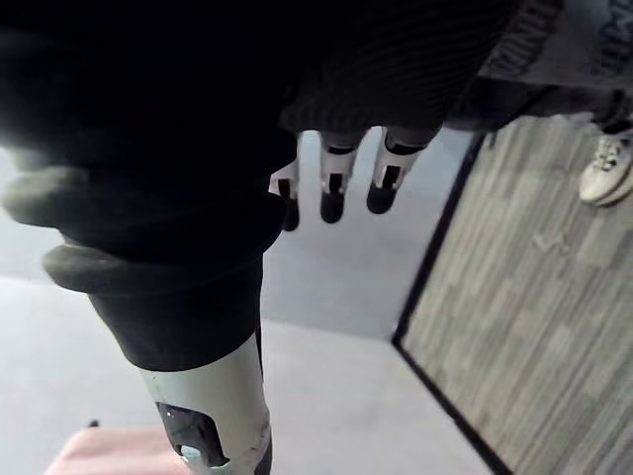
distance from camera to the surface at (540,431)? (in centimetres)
74.7
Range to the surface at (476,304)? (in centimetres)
102.0
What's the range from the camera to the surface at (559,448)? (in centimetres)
69.4
